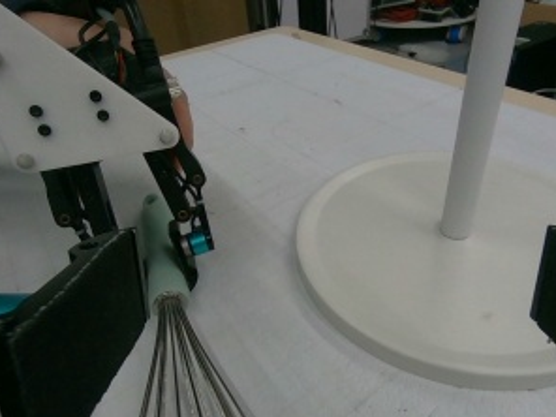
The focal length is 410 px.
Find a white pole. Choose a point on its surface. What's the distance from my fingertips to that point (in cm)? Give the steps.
Where the fingertips would meet: at (326, 248), depth: about 11.2 cm
White pole: at (459, 185), depth: about 23.8 cm
Ahead = object depth - fingertip depth = 23.8 - 11.2 = 12.6 cm
Right of the fingertips: about 8.7 cm
Down from the fingertips: about -3.0 cm
Distance = sqrt(ahead^2 + right^2 + down^2) = sqrt(12.6^2 + 8.7^2 + (-3.0)^2) = 15.6 cm
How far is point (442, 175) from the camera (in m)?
0.316
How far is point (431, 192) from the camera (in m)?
0.299
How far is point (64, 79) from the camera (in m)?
0.146
